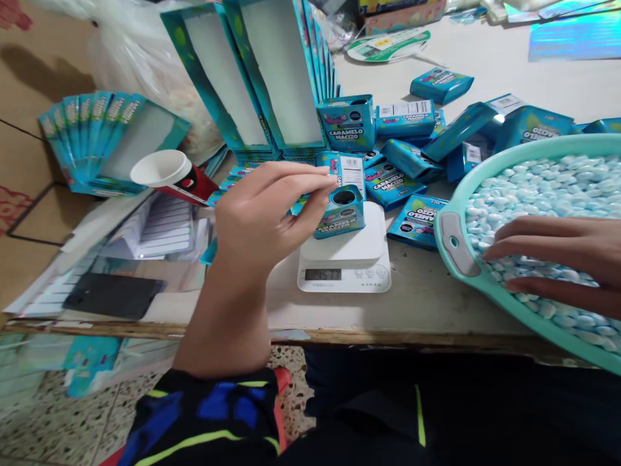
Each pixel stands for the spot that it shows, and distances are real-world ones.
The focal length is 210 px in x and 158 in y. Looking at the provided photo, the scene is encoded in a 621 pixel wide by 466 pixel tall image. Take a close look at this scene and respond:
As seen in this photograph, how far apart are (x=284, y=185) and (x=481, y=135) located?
39.5 cm

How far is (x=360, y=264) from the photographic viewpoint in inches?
11.28

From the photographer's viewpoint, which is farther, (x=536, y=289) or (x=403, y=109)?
(x=403, y=109)

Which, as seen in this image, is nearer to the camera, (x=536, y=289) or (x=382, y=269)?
(x=536, y=289)

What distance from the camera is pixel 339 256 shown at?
0.290m

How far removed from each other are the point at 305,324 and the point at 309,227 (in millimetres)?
214

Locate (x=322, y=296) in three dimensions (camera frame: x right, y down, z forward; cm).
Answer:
(1.9, 12.2, 30.3)

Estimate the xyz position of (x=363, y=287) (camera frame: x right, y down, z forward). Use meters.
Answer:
(0.073, 0.097, 0.274)

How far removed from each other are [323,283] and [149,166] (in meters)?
0.355

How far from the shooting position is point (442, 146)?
0.933 ft

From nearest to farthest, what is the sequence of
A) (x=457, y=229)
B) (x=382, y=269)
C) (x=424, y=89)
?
(x=457, y=229), (x=382, y=269), (x=424, y=89)

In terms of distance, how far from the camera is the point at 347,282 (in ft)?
0.929

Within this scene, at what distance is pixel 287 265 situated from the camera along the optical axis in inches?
13.16

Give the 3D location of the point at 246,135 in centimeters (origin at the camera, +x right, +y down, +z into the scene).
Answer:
(-12.4, -25.4, 42.1)

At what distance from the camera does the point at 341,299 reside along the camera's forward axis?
0.294 metres

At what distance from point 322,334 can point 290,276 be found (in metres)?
0.112

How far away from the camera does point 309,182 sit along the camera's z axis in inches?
5.50

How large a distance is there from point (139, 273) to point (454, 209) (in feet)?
1.777

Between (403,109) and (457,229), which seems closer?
(457,229)

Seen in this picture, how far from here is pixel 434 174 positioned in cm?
31.5

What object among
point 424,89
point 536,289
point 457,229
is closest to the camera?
point 536,289

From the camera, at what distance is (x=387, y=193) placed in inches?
12.41

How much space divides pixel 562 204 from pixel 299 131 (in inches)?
15.69
